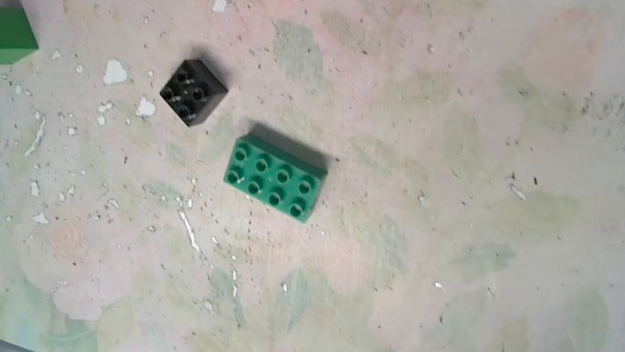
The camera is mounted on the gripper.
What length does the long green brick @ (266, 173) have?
6.2 centimetres
